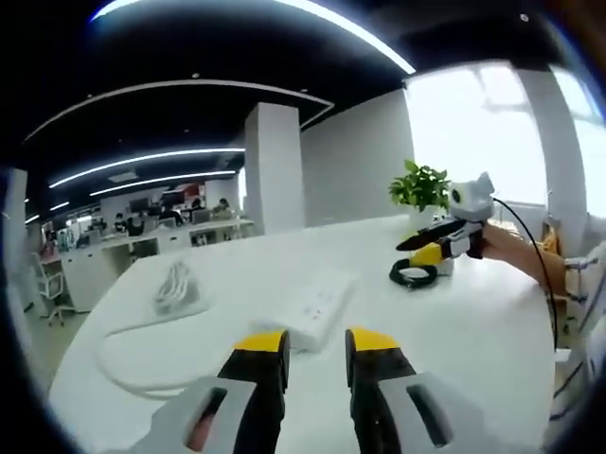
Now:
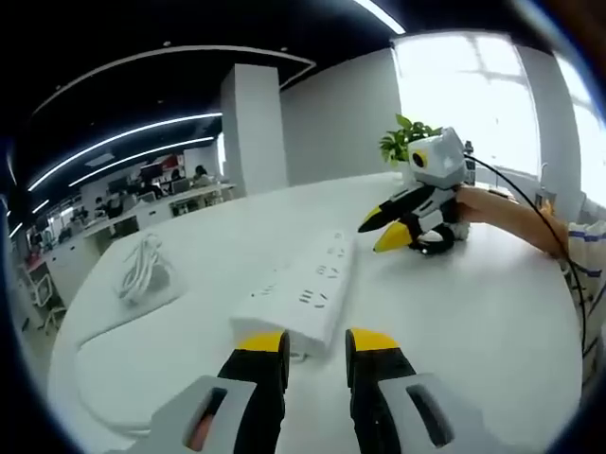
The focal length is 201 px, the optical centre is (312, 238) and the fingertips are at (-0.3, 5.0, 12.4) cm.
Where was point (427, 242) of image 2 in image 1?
[413, 278]
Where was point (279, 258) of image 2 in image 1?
[292, 290]
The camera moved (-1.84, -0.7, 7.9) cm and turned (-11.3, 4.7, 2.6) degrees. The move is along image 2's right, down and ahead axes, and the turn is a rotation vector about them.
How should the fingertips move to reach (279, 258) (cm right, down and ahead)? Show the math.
Match in image 1: (292, 290)
Lens distortion: small
Without the rotation = (292, 290) rotated by (11.3, -4.7, -2.6) degrees = (277, 251)
Parallax in y = 251 - 258 = -7 px, too small to triangulate
Depth ≈ 30.8 cm
Right of the camera = (x - centre x) · depth / focal length = (279 - 312) · 30.8 / 201 = -5.1 cm
Down from the camera = (y - centre y) · depth / focal length = (258 - 238) · 30.8 / 201 = 3.1 cm
From the fingertips = (right, down, depth) - fingertips = (-5.1, 3.1, 30.8) - (-0.3, 5.0, 12.4) = (-4.8, -1.9, 18.4) cm
Is that point where the fingertips would close? no
